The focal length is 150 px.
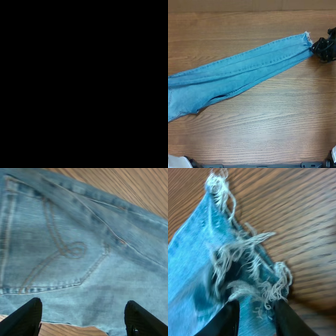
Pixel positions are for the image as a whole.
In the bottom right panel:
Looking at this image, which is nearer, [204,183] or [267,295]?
[267,295]

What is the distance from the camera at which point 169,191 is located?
17.9 cm

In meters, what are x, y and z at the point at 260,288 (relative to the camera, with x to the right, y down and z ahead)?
(0.006, 0.027, 0.111)

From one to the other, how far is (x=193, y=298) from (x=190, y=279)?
0.065ft

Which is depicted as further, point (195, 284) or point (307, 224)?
point (195, 284)

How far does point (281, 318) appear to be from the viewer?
72 millimetres

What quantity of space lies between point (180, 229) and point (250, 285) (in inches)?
3.98

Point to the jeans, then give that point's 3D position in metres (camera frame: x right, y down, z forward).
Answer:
(178, 275), at (-0.084, 0.027, 0.174)

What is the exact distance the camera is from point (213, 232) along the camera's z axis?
0.133 metres

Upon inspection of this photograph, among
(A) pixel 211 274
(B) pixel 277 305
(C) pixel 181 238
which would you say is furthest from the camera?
(C) pixel 181 238

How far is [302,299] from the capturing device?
0.100m

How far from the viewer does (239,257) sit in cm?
11.8

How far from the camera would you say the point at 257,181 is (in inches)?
4.40

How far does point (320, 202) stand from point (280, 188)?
29 mm

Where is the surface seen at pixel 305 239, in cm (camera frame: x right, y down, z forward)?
(3.4, -0.8, 9.6)

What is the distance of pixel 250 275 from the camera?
115 millimetres

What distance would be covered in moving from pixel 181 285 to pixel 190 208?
85mm

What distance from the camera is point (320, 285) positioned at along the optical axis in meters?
0.093

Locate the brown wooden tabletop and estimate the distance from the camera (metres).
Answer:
[332,223], 0.086 metres
